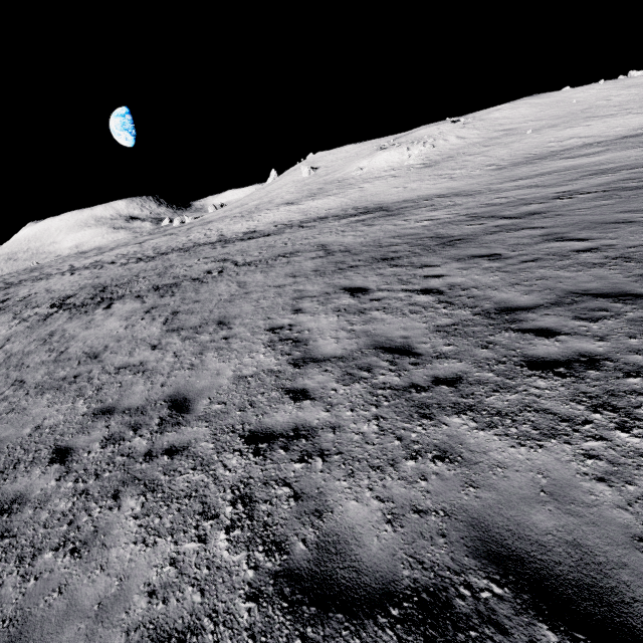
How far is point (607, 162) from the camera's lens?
70.2 feet

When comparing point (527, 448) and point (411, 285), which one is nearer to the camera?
point (527, 448)

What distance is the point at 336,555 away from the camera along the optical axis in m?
2.79

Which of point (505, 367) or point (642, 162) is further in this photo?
point (642, 162)

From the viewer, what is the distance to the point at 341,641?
2.22m

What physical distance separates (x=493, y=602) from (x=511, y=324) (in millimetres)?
4633

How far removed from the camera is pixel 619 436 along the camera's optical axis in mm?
3180

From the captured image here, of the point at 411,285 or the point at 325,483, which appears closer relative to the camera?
the point at 325,483

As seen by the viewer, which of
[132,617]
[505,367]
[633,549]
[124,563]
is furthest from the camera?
[505,367]

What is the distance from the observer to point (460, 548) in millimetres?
2594

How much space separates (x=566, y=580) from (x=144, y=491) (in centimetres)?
439

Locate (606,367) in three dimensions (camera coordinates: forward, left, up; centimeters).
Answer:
(414, -366, -59)

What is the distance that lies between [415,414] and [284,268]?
1146 centimetres

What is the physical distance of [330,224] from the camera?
993 inches

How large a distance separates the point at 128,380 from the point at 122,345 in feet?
10.2

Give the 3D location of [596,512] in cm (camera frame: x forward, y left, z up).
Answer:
(259, -221, -154)

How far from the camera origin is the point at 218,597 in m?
2.71

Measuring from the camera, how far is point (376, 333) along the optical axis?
6793 mm

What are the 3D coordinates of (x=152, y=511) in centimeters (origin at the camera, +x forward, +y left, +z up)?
(376, 198, -223)

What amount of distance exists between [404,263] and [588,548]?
372 inches

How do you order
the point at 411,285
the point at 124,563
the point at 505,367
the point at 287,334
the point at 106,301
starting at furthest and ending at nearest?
the point at 106,301 > the point at 411,285 > the point at 287,334 > the point at 505,367 > the point at 124,563

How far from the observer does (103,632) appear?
2.67 m

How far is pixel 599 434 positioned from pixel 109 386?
8.87 metres
